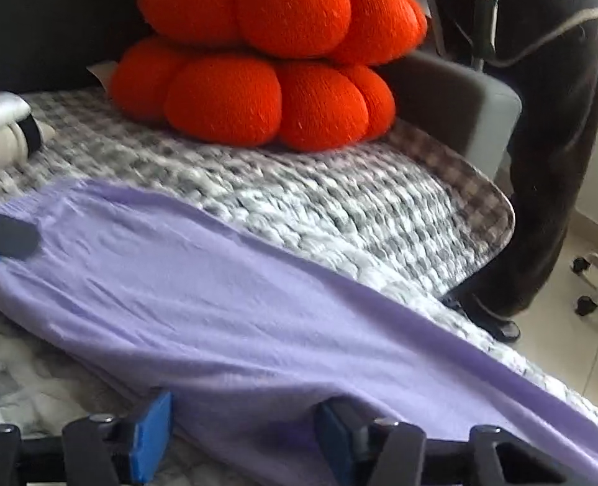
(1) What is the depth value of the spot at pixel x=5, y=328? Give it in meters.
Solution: 0.182 m
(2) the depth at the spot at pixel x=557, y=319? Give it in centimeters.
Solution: 110.7 cm
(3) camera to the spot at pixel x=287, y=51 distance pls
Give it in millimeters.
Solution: 469 mm
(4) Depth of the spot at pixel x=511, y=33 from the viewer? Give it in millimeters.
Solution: 738 mm
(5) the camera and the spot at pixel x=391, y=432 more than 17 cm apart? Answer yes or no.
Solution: no
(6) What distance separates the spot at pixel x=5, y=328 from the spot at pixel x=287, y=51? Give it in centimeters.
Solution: 39.8 cm
